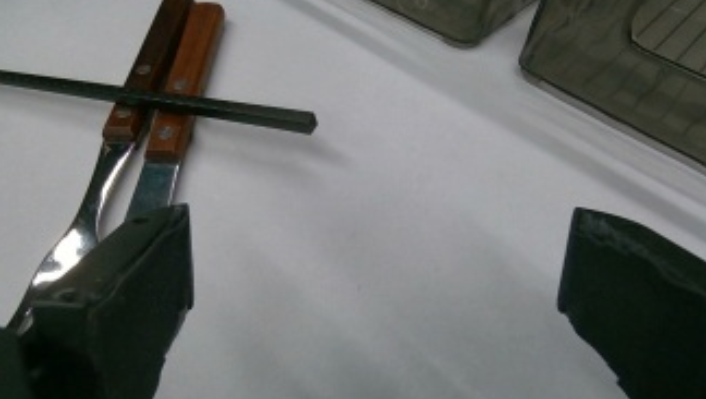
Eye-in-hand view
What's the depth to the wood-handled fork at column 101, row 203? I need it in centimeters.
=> 15.8cm
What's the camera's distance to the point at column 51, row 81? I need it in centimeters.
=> 19.2cm
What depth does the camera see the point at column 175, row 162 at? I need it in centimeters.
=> 16.8cm
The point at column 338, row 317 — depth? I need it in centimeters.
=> 14.0cm
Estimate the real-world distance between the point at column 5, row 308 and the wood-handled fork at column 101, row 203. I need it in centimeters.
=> 4.2cm
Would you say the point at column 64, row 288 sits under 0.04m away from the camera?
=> No
